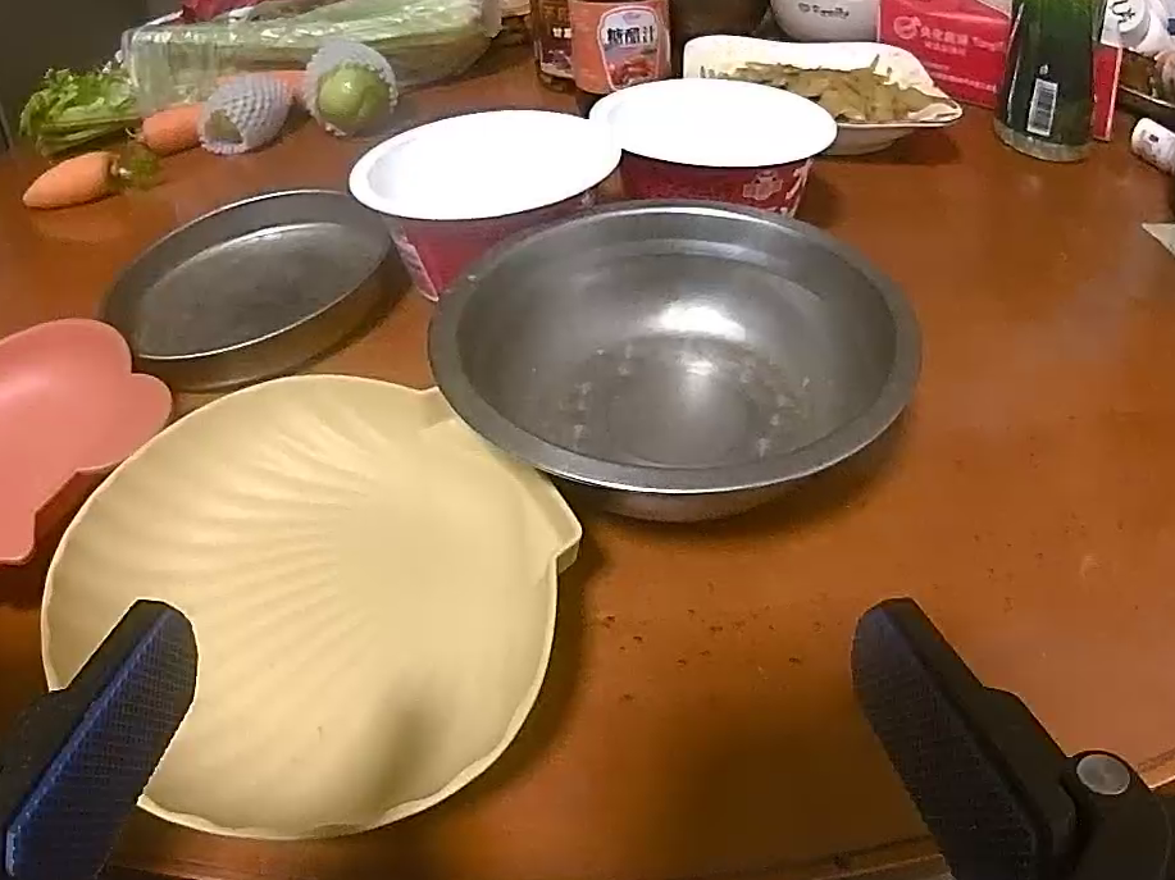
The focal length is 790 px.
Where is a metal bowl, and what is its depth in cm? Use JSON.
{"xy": [682, 361], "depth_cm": 27.9}
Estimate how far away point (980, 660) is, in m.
0.175
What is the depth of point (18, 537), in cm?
20.4
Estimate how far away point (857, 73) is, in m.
0.461
